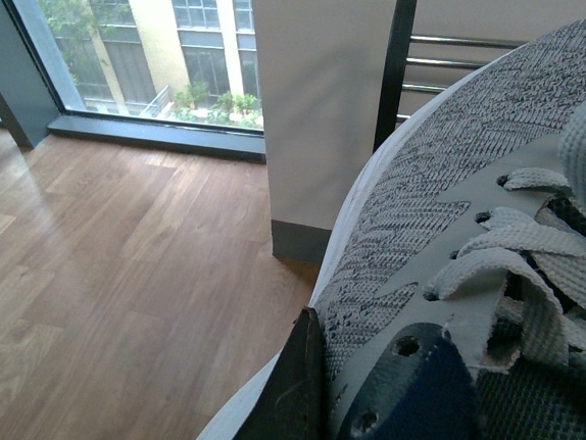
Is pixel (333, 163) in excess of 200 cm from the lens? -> No.
